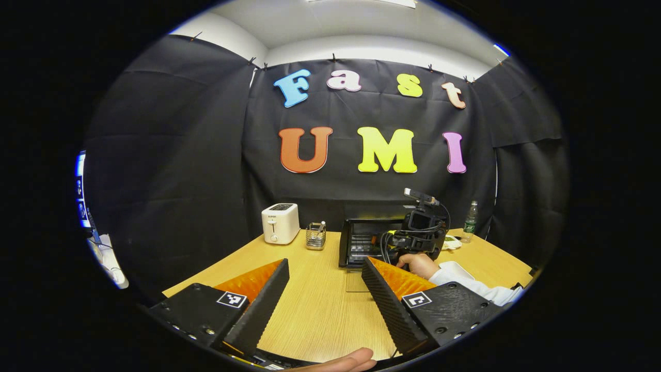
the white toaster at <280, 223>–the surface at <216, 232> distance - 42.1 cm.
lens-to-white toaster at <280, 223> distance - 58.0 cm.
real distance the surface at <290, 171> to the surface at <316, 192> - 18.9 cm.
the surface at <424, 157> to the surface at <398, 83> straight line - 60.6 cm.
